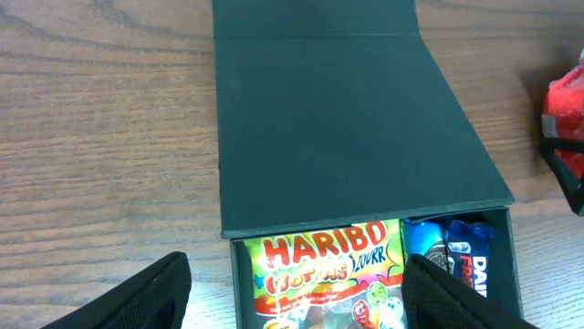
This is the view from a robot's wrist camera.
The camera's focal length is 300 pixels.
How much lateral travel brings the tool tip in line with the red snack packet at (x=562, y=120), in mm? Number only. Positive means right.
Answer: 254
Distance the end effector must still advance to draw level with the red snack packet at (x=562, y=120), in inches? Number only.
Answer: 7.8
